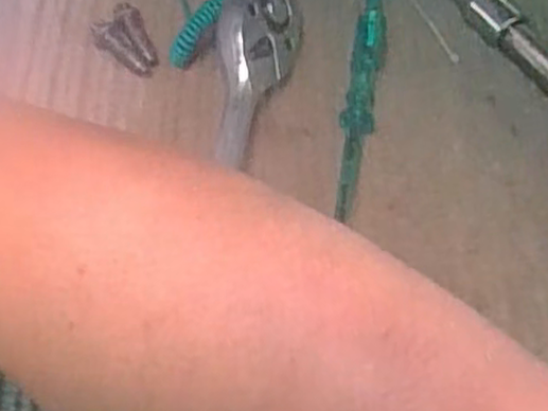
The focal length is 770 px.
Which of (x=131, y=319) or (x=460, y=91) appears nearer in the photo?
(x=131, y=319)

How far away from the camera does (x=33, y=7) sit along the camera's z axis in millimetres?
383

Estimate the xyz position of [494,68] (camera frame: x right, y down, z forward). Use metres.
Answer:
(0.112, -0.072, 0.419)

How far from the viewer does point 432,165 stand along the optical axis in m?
0.389

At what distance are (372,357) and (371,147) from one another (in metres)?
0.215

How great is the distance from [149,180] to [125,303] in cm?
3.1

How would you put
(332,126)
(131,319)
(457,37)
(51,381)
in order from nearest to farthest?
(131,319), (51,381), (332,126), (457,37)

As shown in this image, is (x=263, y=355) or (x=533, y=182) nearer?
(x=263, y=355)

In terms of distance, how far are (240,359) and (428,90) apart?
0.867 ft

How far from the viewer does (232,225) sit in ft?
0.610

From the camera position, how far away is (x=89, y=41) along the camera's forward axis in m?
0.385

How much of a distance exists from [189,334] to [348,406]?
39 mm

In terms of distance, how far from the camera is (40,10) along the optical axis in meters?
0.384

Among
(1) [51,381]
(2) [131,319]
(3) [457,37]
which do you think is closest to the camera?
(2) [131,319]

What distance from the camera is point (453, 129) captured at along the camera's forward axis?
40.0cm

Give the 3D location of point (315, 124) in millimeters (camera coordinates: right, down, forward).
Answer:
(19, -40, 386)

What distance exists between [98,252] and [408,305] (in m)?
0.074

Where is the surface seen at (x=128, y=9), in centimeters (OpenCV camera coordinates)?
(-7.6, -10.3, 39.0)

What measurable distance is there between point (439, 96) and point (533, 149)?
0.168 ft

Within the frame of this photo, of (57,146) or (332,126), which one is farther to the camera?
(332,126)

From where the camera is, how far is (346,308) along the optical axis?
0.183 metres

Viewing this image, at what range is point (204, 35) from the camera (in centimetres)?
39.1

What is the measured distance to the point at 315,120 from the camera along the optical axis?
387 mm
